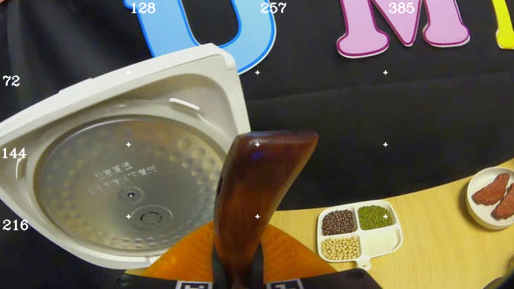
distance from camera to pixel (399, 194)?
about 0.576 m

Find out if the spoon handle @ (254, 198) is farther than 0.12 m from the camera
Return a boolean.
false

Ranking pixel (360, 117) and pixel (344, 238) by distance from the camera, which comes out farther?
pixel (360, 117)

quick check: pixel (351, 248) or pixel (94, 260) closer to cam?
pixel (94, 260)

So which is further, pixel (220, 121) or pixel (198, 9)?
pixel (198, 9)

